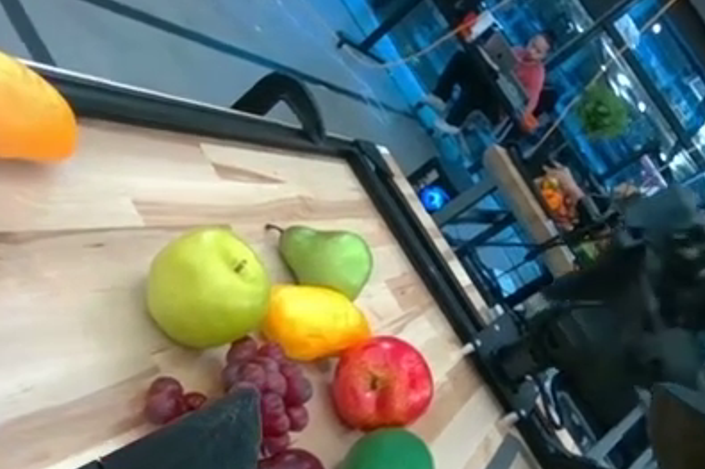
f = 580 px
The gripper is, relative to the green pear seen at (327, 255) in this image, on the right.
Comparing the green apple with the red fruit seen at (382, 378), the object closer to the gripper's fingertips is the green apple.
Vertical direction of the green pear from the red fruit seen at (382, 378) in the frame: up
